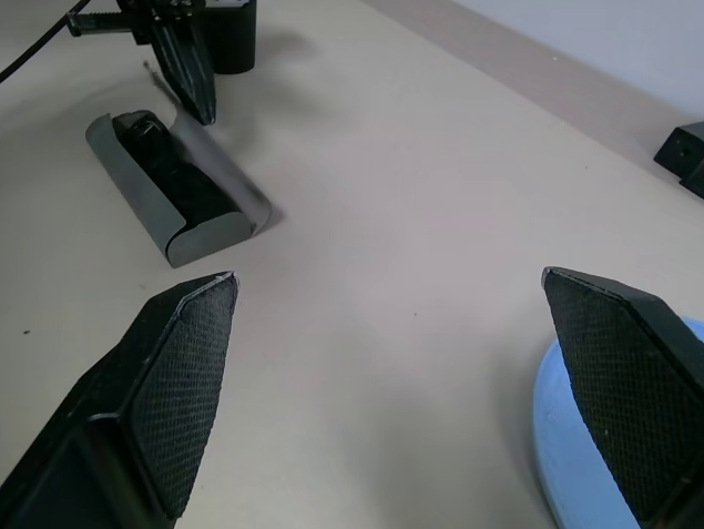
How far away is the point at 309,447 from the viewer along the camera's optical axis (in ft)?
0.699

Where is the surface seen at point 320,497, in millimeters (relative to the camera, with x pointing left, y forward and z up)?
(14, 198, -106)

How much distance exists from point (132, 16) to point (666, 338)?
36.9 centimetres

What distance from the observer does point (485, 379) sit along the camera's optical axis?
0.246 metres

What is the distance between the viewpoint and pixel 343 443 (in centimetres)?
21.6

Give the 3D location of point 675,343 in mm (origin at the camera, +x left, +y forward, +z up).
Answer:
(-48, 65, -12)

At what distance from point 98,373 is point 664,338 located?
3.27 inches

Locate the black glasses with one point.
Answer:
(175,176)

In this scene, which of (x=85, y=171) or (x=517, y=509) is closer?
(x=517, y=509)

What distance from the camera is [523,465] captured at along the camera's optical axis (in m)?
0.216

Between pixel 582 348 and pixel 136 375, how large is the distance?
0.079 metres

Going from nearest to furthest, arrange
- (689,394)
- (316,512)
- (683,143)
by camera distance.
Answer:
(689,394) → (316,512) → (683,143)

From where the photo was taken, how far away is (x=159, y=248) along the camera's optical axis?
296 mm

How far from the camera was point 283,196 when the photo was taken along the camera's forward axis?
1.137ft

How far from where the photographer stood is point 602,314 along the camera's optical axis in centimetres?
7.9

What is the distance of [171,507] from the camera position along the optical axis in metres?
0.066

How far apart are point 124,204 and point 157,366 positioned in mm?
304

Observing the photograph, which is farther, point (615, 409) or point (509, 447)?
point (509, 447)
